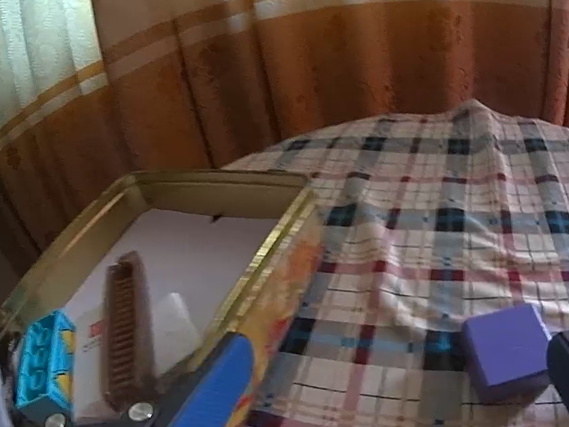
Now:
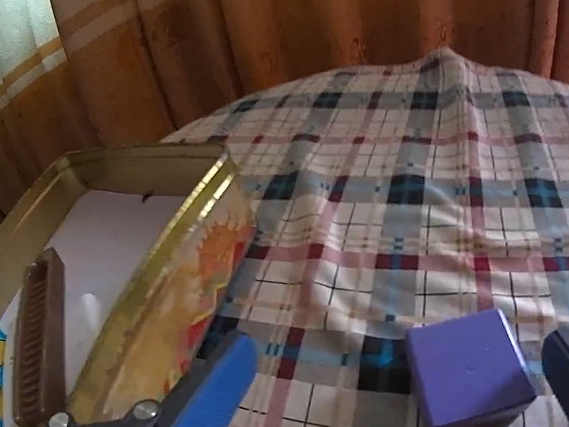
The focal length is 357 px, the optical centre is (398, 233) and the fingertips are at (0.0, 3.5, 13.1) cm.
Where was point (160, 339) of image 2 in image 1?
[257, 330]
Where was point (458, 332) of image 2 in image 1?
[502, 320]
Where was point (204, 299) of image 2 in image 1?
[289, 301]
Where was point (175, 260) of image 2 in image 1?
[274, 266]
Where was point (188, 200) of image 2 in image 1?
[286, 217]
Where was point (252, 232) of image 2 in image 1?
[322, 251]
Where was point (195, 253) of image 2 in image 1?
[287, 261]
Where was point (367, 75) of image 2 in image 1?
[406, 122]
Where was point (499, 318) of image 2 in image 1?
[532, 311]
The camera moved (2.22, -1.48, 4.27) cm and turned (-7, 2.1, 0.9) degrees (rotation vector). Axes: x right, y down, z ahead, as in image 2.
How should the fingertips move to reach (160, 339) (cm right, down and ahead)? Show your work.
Match in image 1: (257, 330)
Lens distortion: too large to triangulate
Depth ≈ 11.1 cm
Right of the camera ≈ -9.2 cm
Down from the camera ≈ 4.1 cm
Offset = (right, down, depth) − fingertips = (-9.2, 4.1, 11.1) − (0.0, 3.5, 13.1) = (-9.2, 0.6, -2.0) cm
Would closing now pinch that exact spot? no
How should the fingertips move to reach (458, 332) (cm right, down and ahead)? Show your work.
Match in image 1: (502, 320)
Lens distortion: small
Corrected for the turn = (502, 320) rotated by (7, -2.1, -0.9) degrees = (487, 273)
Shift in y = 273 − 332 = -59 px
Pixels from centre = 273 − 233 = 40 px
Depth = (focal length × move down − pixels from centre × move ahead) / shift = (357 × (-1.48) − 40 × 4.27) / (-59) = (-528.36 − 170.8) / (-59) = -699.16 / (-59) = 11.9 cm
Right of the camera = (x − centre x) × depth / focal length = (458 − 398) × 11.9 / 357 = 2.0 cm
Down from the camera = (y − centre y) × depth / focal length = (332 − 233) × 11.9 / 357 = 3.3 cm
Offset = (right, down, depth) − fingertips = (2.0, 3.3, 11.9) − (0.0, 3.5, 13.1) = (2.0, -0.2, -1.2) cm
Would closing now pinch that exact spot? maybe
